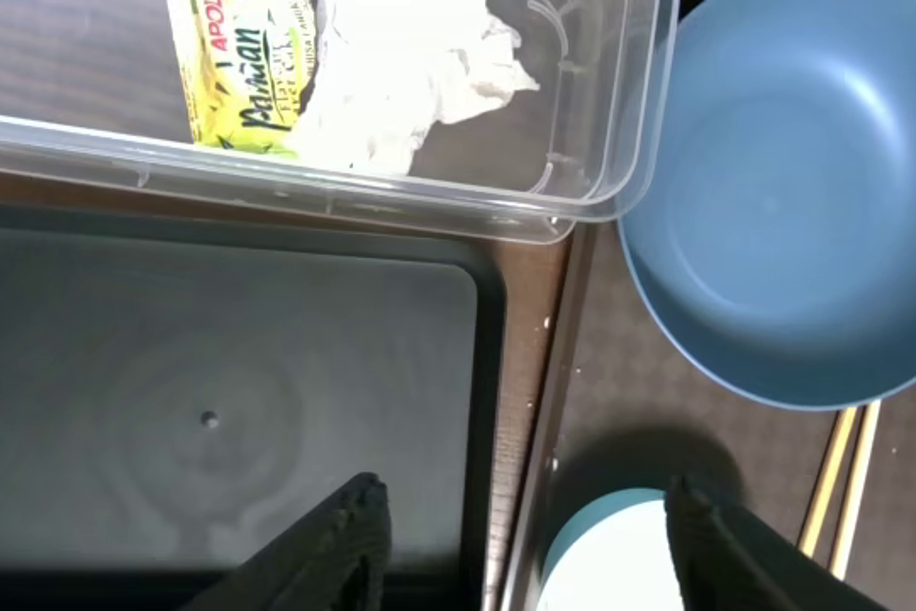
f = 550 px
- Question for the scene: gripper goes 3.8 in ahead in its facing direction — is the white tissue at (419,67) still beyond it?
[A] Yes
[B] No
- [A] Yes
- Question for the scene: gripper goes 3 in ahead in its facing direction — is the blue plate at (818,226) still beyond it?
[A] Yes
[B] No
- [A] Yes
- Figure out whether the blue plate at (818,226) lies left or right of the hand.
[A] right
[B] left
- [A] right
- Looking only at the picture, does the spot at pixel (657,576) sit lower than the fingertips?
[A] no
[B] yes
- [B] yes
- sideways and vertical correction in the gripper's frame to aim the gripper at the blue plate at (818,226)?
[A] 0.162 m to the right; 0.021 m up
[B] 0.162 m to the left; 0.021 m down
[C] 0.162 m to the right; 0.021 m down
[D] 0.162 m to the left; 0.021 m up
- [C] 0.162 m to the right; 0.021 m down
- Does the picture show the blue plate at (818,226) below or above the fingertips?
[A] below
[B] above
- [B] above
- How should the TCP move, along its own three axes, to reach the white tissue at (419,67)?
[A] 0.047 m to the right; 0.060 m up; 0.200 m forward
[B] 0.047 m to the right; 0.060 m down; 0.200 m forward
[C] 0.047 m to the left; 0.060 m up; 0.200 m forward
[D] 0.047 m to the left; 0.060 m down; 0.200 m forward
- [C] 0.047 m to the left; 0.060 m up; 0.200 m forward
